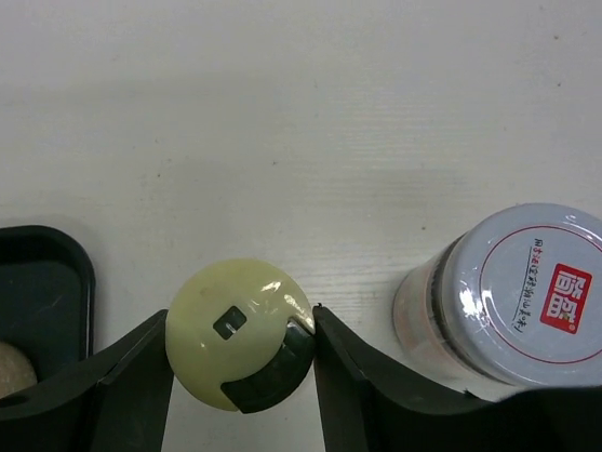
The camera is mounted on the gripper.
[request] If you measured straight from the white-capped bottle at 526,292 to the yellow-capped bottle at 233,341 with a ruler, what would you get? A rough figure will do. Write numbers in words.
[reply] ninety-five millimetres
[request] Before I pick it up, is the yellow-capped bottle at 233,341 wider than 20 millimetres? Reply YES or NO.
[reply] YES
